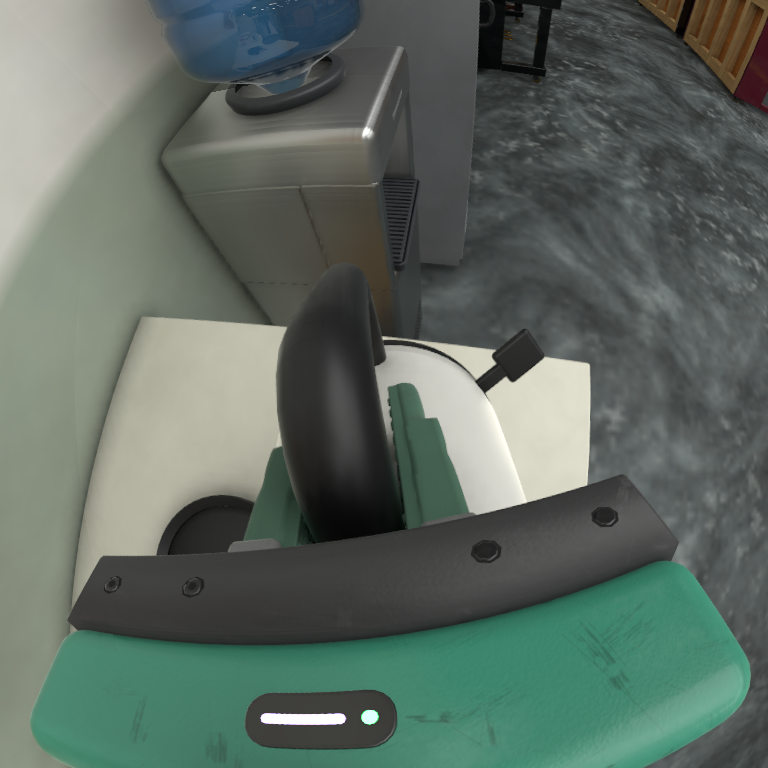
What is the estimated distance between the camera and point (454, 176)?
1043 millimetres

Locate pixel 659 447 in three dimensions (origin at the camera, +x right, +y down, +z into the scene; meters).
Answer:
(0.972, 0.224, 1.143)

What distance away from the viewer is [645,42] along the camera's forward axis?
91.87 inches

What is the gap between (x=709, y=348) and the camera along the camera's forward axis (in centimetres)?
123.7

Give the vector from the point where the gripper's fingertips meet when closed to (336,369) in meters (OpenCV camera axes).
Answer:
(-0.001, -0.015, -0.070)

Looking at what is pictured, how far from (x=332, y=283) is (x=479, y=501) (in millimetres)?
91

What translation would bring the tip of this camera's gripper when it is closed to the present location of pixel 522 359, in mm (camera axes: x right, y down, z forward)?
(99, -28, 93)

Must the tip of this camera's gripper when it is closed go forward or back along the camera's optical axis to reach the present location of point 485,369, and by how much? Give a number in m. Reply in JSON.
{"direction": "forward", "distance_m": 0.262}

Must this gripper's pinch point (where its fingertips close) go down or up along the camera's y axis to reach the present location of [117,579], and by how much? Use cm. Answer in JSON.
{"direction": "down", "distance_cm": 2.7}

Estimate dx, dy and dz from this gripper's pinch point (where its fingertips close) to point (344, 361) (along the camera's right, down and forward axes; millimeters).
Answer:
(1, -17, -69)

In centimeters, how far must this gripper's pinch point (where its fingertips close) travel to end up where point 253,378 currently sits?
32.0

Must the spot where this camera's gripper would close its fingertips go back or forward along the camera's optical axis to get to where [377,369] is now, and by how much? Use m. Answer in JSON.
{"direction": "forward", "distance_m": 0.064}

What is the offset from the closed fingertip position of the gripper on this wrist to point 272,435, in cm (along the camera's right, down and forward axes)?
(-11.2, 4.4, 26.1)

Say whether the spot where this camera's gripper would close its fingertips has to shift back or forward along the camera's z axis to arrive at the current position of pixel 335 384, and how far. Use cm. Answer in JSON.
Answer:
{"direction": "back", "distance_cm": 7.2}

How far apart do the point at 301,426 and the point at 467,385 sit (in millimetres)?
164

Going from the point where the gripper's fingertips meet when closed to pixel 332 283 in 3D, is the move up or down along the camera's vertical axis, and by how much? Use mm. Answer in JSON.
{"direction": "up", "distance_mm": 44}

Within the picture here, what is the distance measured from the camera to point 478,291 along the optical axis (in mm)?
1417

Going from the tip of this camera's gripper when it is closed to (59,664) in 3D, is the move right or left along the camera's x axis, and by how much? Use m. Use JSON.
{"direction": "left", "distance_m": 0.047}

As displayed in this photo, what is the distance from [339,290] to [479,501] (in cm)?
8.7

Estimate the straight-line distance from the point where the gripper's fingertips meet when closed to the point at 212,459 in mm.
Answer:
325
